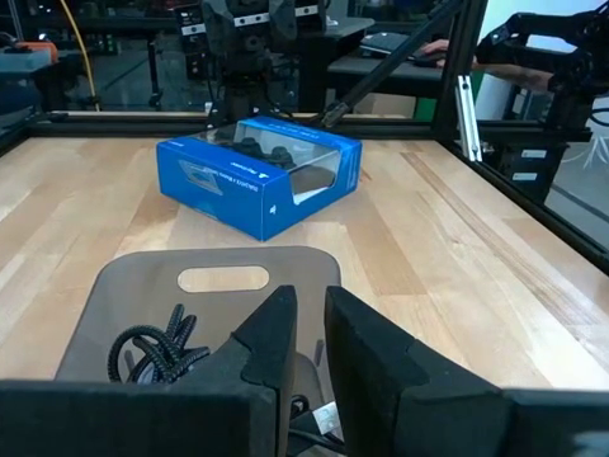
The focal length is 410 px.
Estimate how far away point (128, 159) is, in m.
0.62
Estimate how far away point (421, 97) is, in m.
1.03
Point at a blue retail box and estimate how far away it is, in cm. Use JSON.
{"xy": [261, 170], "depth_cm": 42.5}
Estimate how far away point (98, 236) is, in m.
0.43
